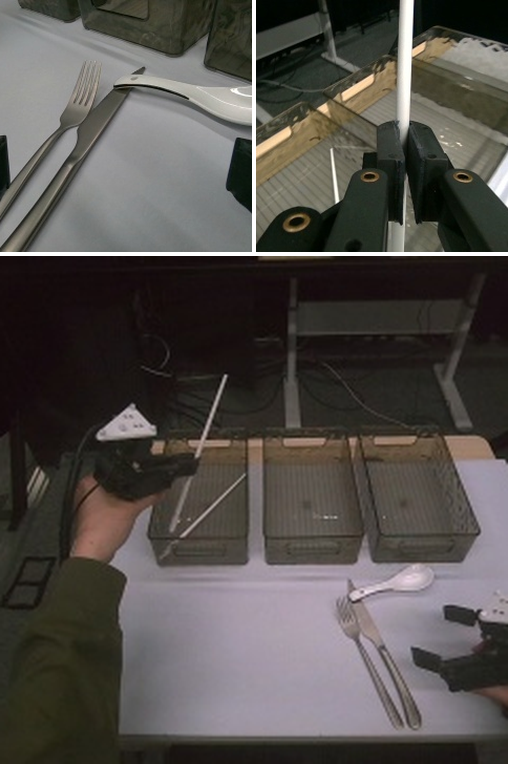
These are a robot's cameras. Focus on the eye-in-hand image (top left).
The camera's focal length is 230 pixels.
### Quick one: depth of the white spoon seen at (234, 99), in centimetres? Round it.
18 cm

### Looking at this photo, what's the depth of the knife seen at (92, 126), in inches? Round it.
7 in

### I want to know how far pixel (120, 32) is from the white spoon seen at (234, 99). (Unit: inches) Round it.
6 in

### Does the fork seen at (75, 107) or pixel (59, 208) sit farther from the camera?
the fork seen at (75, 107)

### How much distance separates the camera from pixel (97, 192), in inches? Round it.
6 in

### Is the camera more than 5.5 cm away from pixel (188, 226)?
yep

